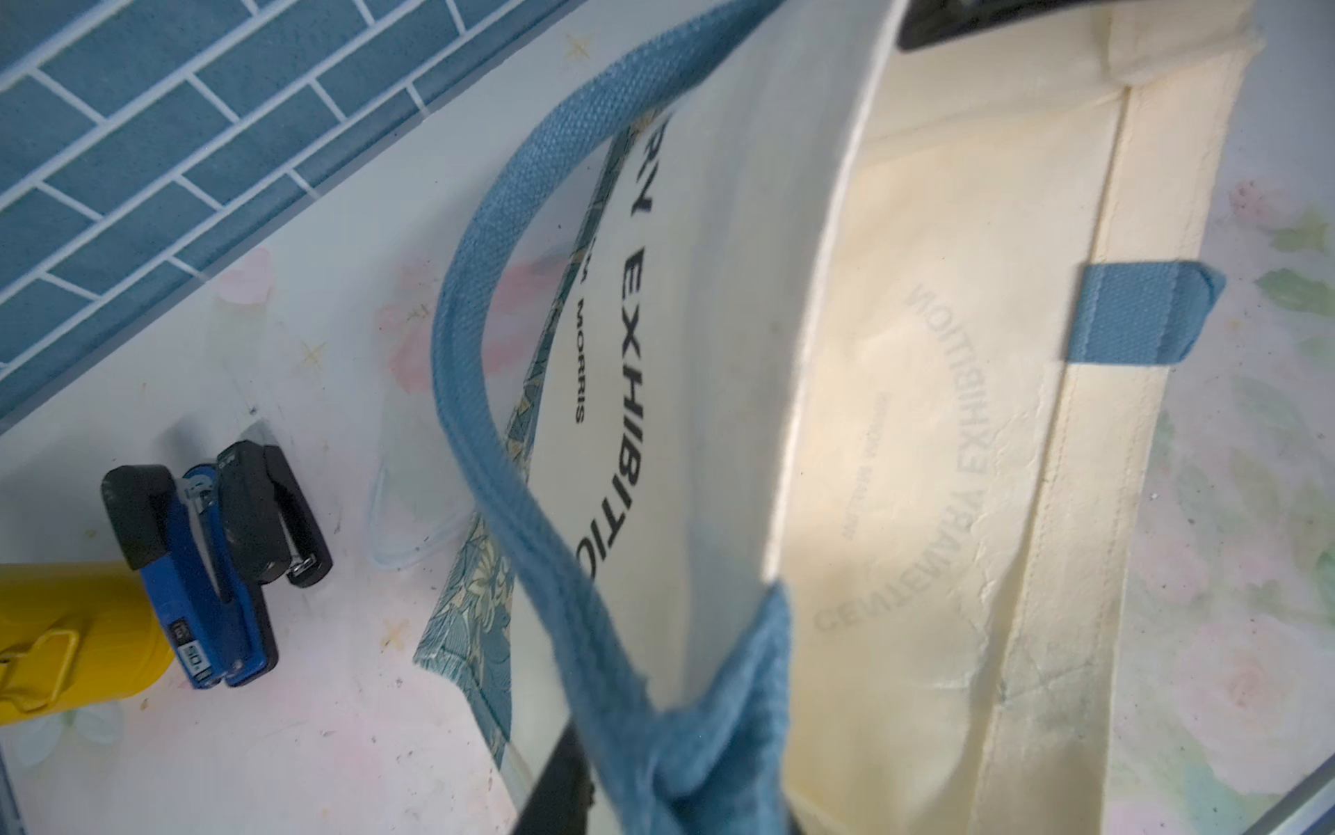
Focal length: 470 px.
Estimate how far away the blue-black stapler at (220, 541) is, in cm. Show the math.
Actual size ≈ 14.6 cm
Edge pixels: (187, 472), (277, 657)
Size in the image = √((277 - 187)² + (657 - 472)²) = 206 px
Depth = focal length × actual size / size in the image = 470 × 14.6 / 206 = 33.3 cm
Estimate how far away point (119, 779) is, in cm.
33.2
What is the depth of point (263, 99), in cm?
36.5
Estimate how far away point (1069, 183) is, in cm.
18.4
